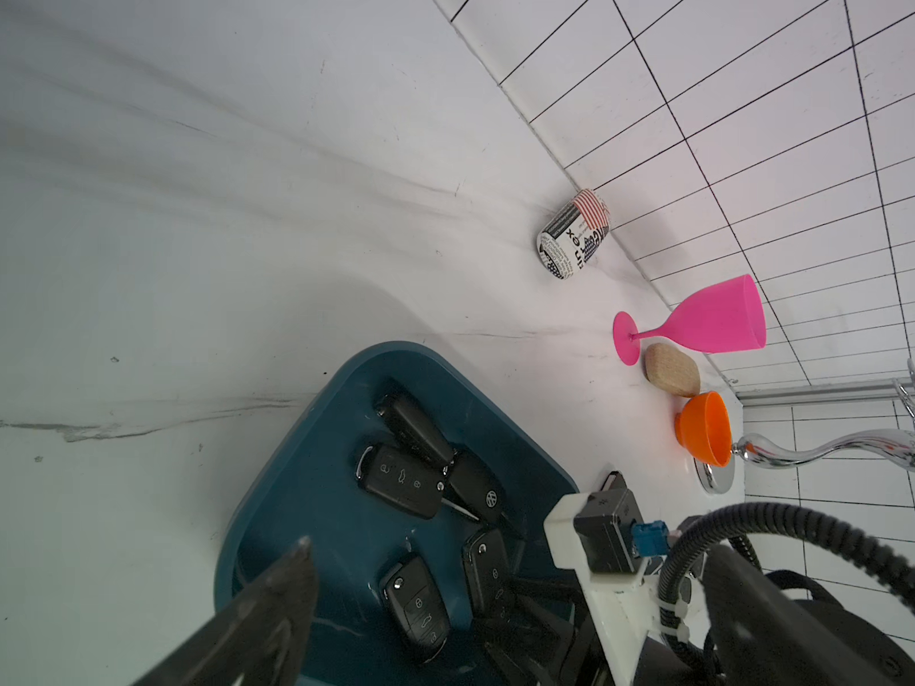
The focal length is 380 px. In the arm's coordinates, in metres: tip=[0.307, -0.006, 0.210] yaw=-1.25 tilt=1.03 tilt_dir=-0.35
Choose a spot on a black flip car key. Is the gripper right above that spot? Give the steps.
Black flip car key: pixel (400, 413)
Spot straight below the gripper: (266, 504)
Gap right in the image ≈ 0.065 m
Gap up in the image ≈ 0.051 m
Image right, in the arm's axes = (cos(yaw), sin(yaw)) = (cos(-1.25), sin(-1.25)) = (0.315, -0.949)
Image up, in the arm's axes = (-sin(yaw), cos(yaw)) = (0.949, 0.315)
Move = gap right · image right + gap up · image up = 0.065 · (0.315, -0.949) + 0.051 · (0.949, 0.315) = (0.069, -0.046) m
New position = tip + move = (0.307, -0.006) + (0.069, -0.046) = (0.376, -0.052) m
Distance to move = √(0.069² + (-0.046)²) = 0.083 m
Lined up (within 0.02 m)? 0.083 ≥ 0.02, so no
